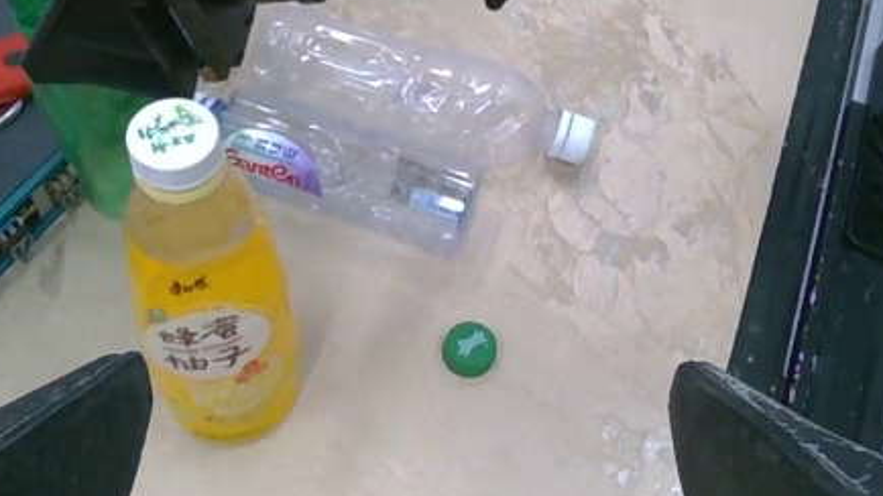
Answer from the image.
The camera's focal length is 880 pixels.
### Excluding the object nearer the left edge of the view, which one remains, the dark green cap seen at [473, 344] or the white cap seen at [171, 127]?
the dark green cap

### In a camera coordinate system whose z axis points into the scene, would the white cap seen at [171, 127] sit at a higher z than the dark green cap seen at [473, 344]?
no

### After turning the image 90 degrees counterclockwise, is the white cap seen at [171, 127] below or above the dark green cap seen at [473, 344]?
below

